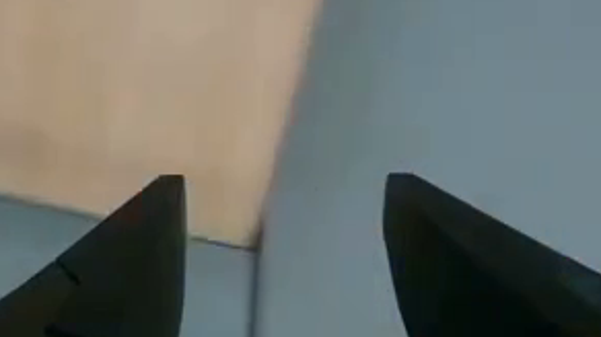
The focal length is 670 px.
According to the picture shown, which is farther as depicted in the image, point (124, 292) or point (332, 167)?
point (332, 167)

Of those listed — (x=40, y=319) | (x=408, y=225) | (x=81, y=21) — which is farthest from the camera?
(x=81, y=21)

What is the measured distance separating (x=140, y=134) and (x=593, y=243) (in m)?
0.21

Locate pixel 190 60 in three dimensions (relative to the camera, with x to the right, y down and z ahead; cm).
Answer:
(-3.6, -3.5, 21.2)

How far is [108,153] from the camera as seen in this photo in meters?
0.23

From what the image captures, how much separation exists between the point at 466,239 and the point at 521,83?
20.0cm

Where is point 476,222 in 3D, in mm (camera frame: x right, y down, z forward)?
(23, 7, 90)

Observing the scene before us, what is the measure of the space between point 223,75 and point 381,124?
0.279 feet

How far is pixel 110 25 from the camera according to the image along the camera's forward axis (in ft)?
0.67

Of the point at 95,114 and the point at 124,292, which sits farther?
the point at 95,114

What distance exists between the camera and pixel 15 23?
0.20 metres

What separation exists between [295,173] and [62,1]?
125 millimetres

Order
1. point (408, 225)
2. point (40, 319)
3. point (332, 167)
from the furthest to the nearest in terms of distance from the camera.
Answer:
point (332, 167) > point (408, 225) > point (40, 319)

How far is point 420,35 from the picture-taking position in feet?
0.84

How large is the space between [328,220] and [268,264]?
0.04 m

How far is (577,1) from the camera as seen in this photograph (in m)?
0.25

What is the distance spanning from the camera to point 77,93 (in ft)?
0.71

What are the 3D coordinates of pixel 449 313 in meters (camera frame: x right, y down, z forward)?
(0.019, 0.018, 0.090)

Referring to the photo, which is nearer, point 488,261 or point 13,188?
point 488,261

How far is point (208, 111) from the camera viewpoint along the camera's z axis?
221 millimetres

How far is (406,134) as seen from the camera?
0.917ft

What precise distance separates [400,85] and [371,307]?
115 millimetres

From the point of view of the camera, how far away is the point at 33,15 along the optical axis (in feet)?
0.66
